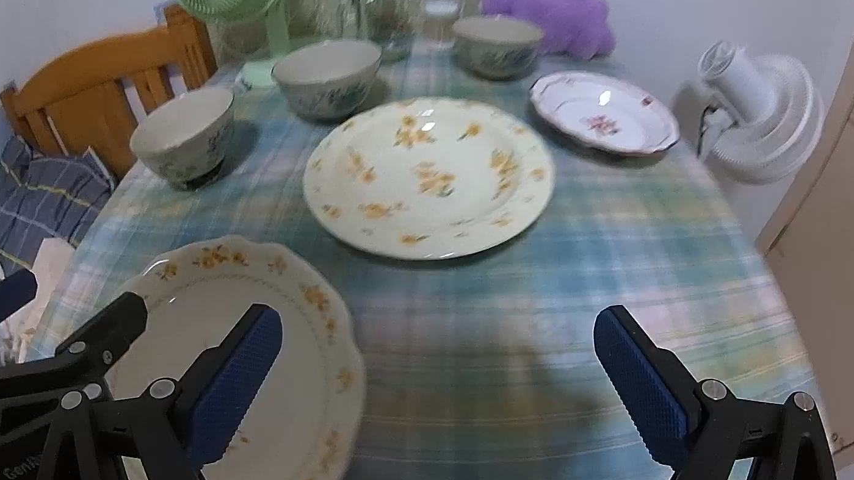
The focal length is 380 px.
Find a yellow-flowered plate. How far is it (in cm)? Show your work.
Location: (425, 177)
Endpoints: (304, 178), (553, 178)
Size in the image = 553 - 304 = 249 px
Physical size: about 20.4 cm
Distance from the camera = focal length * physical size / size in the image = 380 * 20.4 / 249 = 31.1 cm
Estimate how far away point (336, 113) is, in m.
0.39
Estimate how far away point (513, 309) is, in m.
0.24
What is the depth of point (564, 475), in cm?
16.0
